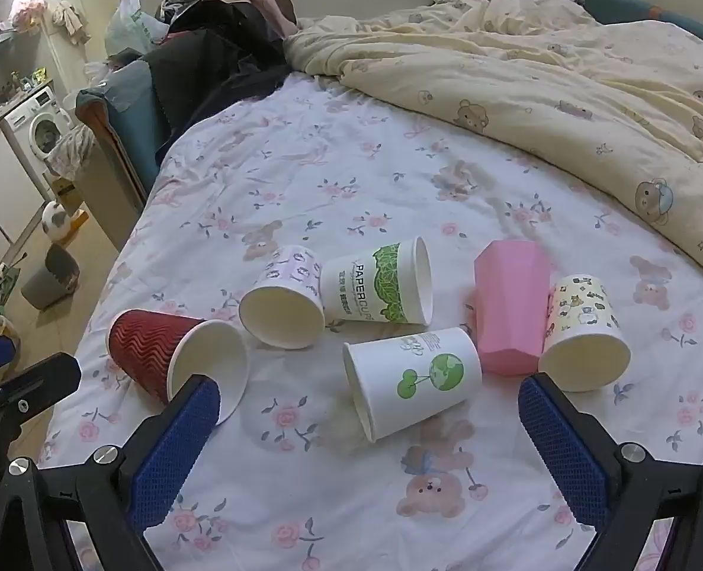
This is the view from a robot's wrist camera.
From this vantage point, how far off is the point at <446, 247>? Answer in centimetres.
36.7 centimetres
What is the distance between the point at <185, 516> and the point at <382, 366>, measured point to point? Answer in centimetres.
19.2 centimetres
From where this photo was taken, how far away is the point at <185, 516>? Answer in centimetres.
21.4 centimetres
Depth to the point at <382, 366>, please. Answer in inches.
8.6 inches
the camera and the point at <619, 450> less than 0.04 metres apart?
no
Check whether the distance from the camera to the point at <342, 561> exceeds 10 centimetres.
yes
